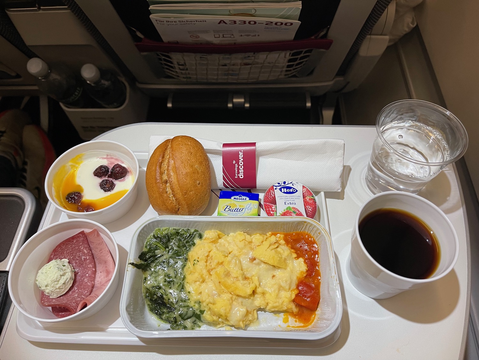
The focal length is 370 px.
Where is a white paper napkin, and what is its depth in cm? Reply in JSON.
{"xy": [283, 162], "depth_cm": 33.2}
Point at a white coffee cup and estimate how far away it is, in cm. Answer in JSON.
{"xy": [381, 275], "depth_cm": 24.8}
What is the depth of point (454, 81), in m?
0.42
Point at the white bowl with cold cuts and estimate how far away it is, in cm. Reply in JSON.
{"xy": [64, 271], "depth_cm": 27.6}
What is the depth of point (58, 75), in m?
0.45
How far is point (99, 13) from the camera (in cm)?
35.8
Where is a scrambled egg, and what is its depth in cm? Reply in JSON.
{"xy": [242, 276], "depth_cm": 28.5}
